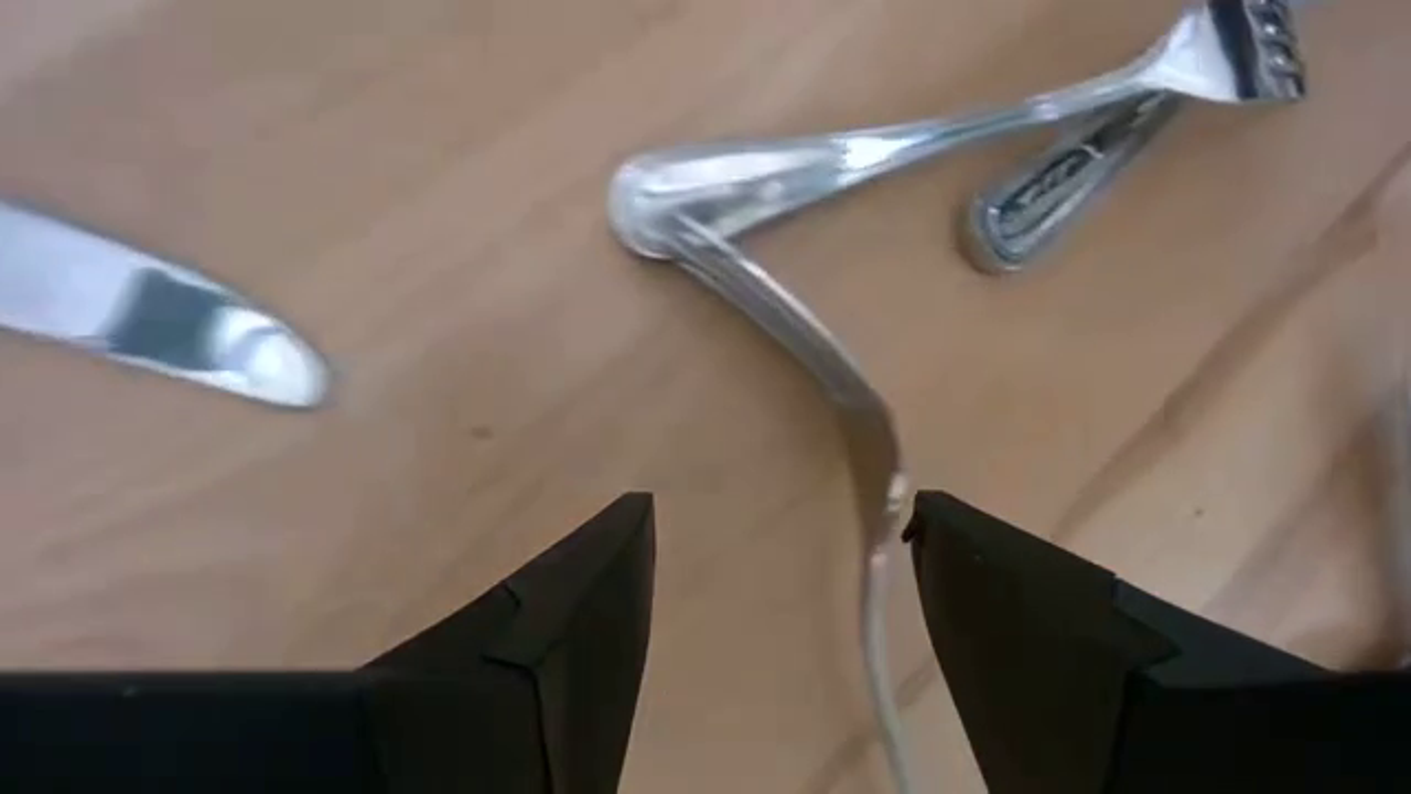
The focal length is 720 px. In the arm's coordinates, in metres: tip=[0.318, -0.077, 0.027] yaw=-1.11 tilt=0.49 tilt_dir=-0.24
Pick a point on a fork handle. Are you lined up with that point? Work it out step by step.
Fork handle: at (761, 287)
Going straight down, the gripper lands at: (705, 502)
Error right in the image ≈ 0.012 m
Error up in the image ≈ 0.043 m
Image right, in the arm's axes = (cos(yaw), sin(yaw)) = (cos(-1.11), sin(-1.11)) = (0.445, -0.896)
Image up, in the arm's axes = (-sin(yaw), cos(yaw)) = (0.896, 0.445)
Move = error right · image right + error up · image up = 0.012 · (0.445, -0.896) + 0.043 · (0.896, 0.445) = (0.044, 0.008) m
Target = tip + move = (0.318, -0.077) + (0.044, 0.008) = (0.362, -0.069) m
Length of the move = √(0.044² + 0.008²) = 0.045 m
Lined up (within 0.02 m)? 0.045 ≥ 0.02, so no
